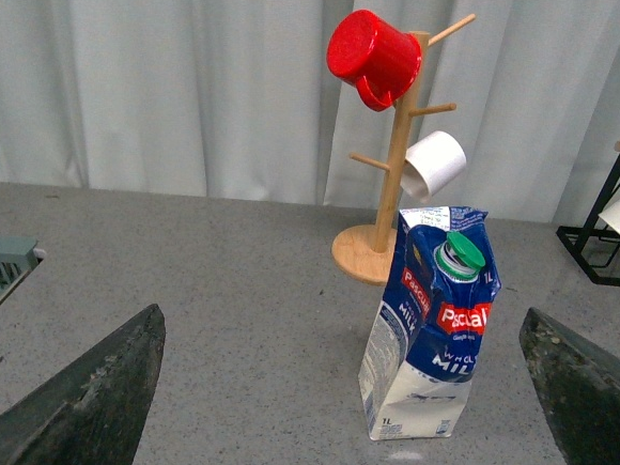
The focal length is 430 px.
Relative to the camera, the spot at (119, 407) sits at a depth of 0.077 m.
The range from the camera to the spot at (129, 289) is 0.509 m.
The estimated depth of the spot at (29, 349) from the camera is 0.422 m.
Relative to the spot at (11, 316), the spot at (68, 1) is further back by 0.114 m.
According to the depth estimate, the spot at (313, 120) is 0.642 m from the camera.
